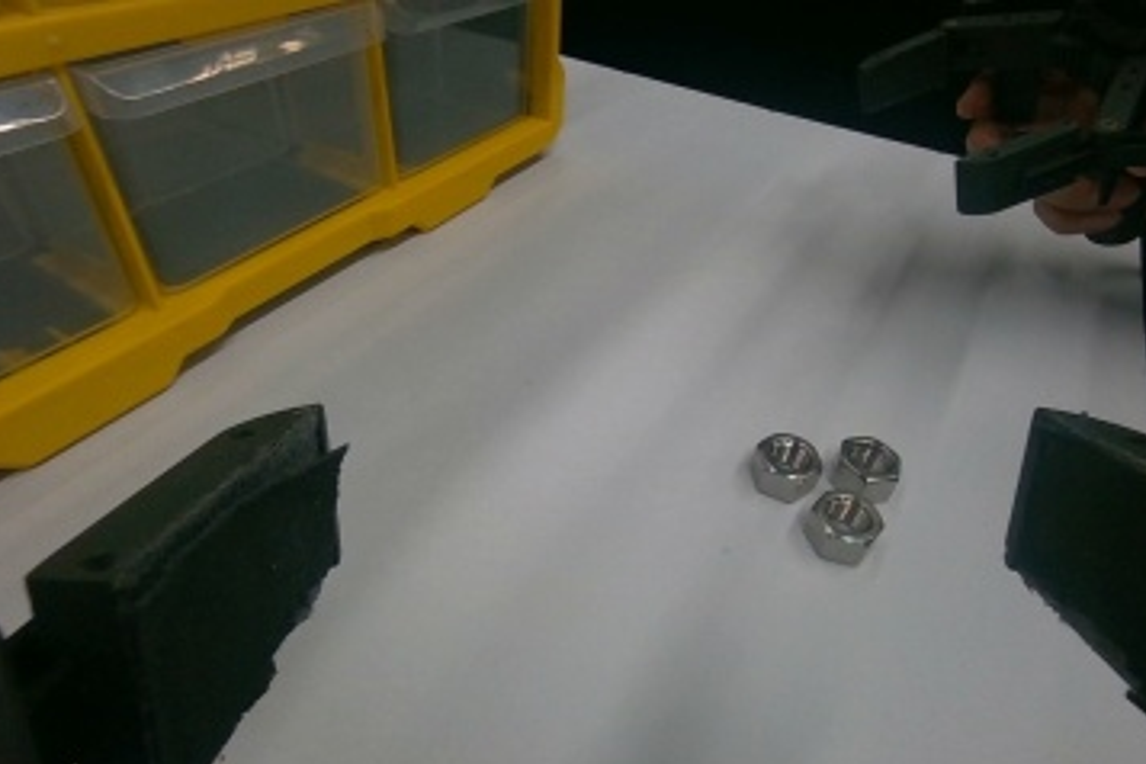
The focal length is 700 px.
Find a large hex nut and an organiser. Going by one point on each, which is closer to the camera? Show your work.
Large hex nut: pixel (868, 467), depth ~ 24.2 cm
Organiser: pixel (27, 274), depth ~ 21.2 cm
Comparison: 21.2 < 24.2
Closer to the camera: organiser
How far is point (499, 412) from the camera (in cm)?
26.0
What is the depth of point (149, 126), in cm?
22.5
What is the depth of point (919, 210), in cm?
41.7
